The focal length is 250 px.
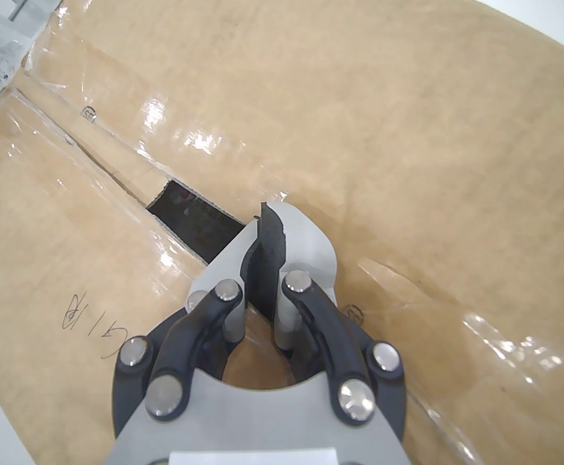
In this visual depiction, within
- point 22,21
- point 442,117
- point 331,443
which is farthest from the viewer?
point 22,21

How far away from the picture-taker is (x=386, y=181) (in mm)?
167

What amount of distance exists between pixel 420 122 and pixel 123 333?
23.7 cm

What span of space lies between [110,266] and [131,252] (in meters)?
0.019

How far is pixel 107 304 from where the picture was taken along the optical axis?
0.165m

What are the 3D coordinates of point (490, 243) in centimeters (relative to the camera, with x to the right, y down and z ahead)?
(12.2, 0.7, 14.9)

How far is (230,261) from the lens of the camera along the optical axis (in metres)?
0.102

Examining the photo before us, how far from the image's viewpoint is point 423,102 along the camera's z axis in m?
0.166

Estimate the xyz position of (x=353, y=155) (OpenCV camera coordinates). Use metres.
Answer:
(0.048, -0.053, 0.174)

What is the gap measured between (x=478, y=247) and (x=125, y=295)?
224 mm

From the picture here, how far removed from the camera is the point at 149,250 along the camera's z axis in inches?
6.62

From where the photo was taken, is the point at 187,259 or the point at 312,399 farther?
the point at 187,259

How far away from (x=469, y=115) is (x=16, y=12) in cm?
281.1

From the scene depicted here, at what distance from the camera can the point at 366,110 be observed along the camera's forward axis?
0.574 feet

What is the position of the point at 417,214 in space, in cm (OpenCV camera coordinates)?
(8.4, -1.1, 16.0)

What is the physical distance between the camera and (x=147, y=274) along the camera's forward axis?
16.4 centimetres

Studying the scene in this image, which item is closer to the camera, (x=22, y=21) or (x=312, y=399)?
(x=312, y=399)

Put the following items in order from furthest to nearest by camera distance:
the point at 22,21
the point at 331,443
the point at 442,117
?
the point at 22,21
the point at 442,117
the point at 331,443

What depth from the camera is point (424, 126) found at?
0.540ft

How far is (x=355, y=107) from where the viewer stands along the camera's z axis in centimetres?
17.7

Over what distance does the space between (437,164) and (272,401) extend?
16.4 cm

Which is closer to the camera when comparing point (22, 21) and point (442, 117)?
point (442, 117)
